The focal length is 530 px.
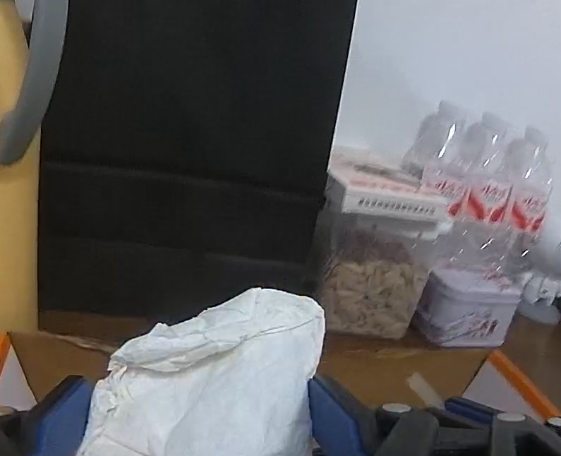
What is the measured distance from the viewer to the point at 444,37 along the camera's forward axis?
0.541 m

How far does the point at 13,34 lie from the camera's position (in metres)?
0.260

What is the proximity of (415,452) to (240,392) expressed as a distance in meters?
0.058

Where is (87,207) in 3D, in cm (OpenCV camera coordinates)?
(-15.6, -1.8, 41.0)

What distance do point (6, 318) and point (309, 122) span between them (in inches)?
10.66

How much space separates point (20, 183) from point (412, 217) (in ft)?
0.976

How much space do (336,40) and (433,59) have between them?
0.198 meters

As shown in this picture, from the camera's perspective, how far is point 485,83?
570 millimetres

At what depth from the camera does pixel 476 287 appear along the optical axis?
504 millimetres

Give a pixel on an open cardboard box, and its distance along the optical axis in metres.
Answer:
[34,362], 0.267 metres

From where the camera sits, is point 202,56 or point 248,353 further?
point 202,56

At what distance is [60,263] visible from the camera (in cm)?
41.8

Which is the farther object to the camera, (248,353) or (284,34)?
(284,34)

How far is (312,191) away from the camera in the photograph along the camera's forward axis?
17.33 inches

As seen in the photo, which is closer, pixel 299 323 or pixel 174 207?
pixel 299 323

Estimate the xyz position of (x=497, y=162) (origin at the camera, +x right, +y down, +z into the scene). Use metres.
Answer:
(0.255, -0.078, 0.577)

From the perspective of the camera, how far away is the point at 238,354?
13.5 cm

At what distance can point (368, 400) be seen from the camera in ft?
1.105
